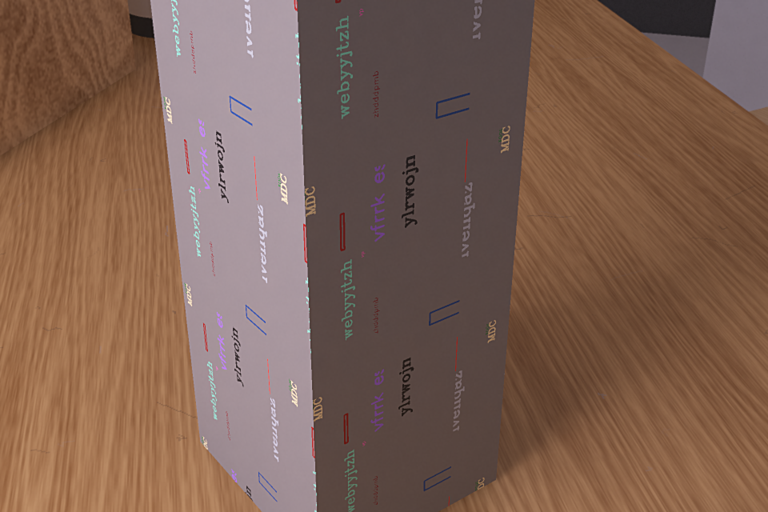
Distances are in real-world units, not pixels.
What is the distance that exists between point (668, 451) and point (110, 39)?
44.6cm

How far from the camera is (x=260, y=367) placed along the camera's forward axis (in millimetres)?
283

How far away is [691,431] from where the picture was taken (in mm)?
352

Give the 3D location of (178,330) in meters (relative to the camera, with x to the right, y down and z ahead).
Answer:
(-0.083, 0.030, 0.405)

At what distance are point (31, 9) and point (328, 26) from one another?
15.53 inches

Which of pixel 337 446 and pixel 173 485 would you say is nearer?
pixel 337 446

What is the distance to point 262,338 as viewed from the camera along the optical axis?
27.5cm

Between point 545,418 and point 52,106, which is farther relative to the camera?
point 52,106

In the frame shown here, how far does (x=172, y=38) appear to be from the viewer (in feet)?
0.867

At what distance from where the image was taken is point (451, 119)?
0.819 feet

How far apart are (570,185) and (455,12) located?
0.977 feet

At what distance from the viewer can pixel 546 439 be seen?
348 mm

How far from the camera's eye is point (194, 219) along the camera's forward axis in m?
0.290

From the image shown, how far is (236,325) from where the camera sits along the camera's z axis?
28.8cm

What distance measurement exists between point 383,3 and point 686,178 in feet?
1.137

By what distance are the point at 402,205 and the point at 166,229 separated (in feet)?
0.826

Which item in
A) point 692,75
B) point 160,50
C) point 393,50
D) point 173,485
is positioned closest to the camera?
point 393,50

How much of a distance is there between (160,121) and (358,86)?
39.0cm

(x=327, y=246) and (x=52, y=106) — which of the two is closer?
(x=327, y=246)

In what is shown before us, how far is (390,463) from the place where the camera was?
0.958ft

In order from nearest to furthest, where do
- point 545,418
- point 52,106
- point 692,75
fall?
point 545,418 < point 52,106 < point 692,75

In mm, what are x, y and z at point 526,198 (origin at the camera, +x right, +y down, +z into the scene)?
(72, -29, 509)

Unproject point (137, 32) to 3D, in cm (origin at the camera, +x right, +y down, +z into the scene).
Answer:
(-18.0, -16.3, 73.3)
